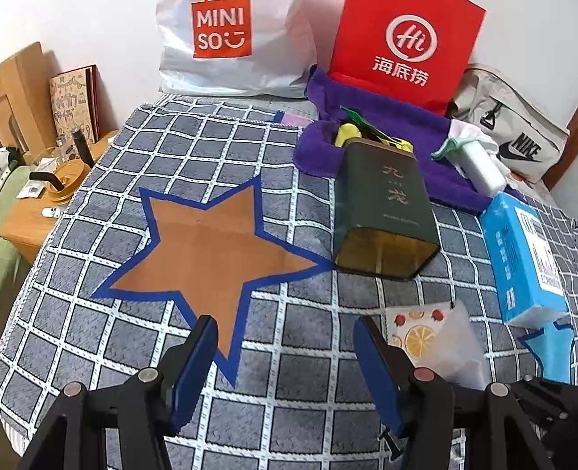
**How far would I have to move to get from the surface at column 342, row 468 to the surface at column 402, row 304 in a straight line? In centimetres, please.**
Approx. 14.5 centimetres

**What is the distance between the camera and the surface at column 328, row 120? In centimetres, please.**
Approx. 32.0 centimetres

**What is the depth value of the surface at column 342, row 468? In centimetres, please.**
Approx. 13.5 centimetres

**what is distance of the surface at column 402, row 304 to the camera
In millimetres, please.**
Approx. 221 millimetres

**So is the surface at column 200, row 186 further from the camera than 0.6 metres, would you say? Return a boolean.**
False

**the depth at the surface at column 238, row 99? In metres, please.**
Approx. 0.389 metres

